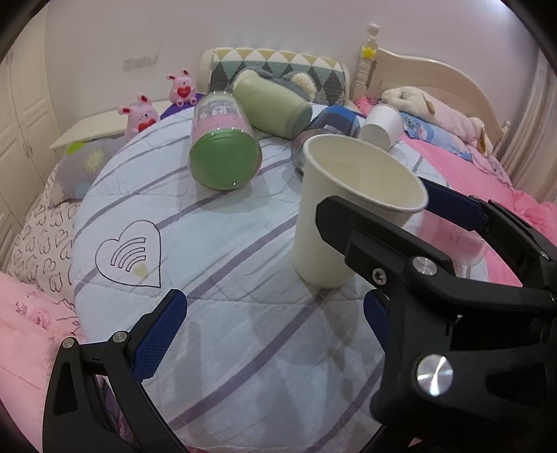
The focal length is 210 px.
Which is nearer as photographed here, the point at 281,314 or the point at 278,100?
the point at 281,314

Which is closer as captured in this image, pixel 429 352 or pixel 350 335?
pixel 429 352

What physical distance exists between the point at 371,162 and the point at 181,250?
151 mm

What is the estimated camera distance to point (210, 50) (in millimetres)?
786

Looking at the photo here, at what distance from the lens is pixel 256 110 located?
265 mm

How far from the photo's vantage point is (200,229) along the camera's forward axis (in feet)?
0.553

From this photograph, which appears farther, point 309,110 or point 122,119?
point 122,119

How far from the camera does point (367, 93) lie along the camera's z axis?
3.320ft

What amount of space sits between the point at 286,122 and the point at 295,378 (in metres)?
0.275

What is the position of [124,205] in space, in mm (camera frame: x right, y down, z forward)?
(-147, -24, 174)

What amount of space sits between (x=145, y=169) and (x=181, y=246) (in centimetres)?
12.5

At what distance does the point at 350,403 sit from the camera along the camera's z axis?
0.095 meters

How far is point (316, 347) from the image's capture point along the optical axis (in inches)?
4.73

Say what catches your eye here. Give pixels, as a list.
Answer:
- cup (316, 244)

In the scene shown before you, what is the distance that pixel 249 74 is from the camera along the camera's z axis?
754mm

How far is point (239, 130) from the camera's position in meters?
0.162

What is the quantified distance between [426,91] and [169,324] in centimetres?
164.3

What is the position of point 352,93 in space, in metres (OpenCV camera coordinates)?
(0.463, -0.801, 1.021)
